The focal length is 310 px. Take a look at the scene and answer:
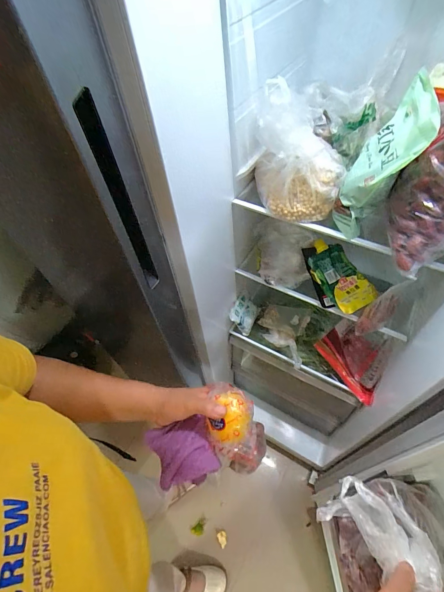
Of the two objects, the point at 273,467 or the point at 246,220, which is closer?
the point at 246,220

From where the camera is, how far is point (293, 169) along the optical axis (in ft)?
1.695

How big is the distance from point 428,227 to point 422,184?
0.201ft

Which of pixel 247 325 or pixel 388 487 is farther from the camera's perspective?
pixel 247 325

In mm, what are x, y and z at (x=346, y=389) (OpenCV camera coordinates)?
(323, 242, 804)

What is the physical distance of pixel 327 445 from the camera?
1.116 meters

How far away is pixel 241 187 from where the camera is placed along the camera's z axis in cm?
62.2

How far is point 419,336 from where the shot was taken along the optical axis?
1.962ft

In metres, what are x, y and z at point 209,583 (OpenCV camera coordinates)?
(-0.039, 0.911, 0.985)

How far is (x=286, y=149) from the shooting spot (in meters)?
0.516

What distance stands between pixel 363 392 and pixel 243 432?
0.503 metres

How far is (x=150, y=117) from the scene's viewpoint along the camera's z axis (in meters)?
0.367

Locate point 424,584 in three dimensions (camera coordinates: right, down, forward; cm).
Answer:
(23.5, 33.5, 36.1)

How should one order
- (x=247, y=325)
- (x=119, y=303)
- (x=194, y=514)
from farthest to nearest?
(x=194, y=514)
(x=119, y=303)
(x=247, y=325)

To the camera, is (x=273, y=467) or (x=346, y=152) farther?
(x=273, y=467)

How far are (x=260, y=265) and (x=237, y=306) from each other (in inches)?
6.86

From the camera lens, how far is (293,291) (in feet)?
2.379

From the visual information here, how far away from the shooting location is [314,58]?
0.599 metres

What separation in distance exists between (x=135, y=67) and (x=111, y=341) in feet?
2.958

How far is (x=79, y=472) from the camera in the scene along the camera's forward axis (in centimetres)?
28.0

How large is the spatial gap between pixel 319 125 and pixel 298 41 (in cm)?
15.5

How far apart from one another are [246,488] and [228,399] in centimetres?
97.5

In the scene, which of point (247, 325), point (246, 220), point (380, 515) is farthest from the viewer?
point (247, 325)
